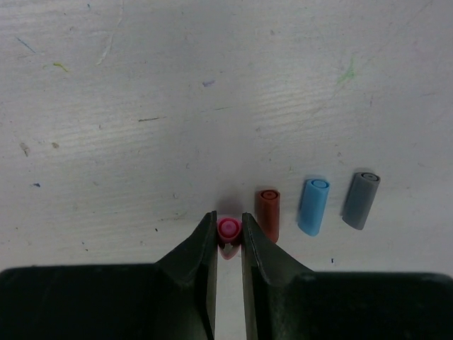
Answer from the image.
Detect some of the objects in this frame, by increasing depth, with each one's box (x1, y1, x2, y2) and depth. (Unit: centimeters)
- blue marker cap: [298, 178, 330, 237], 14.4 cm
- gray marker cap: [343, 172, 381, 230], 14.5 cm
- brown marker cap: [256, 190, 280, 243], 14.6 cm

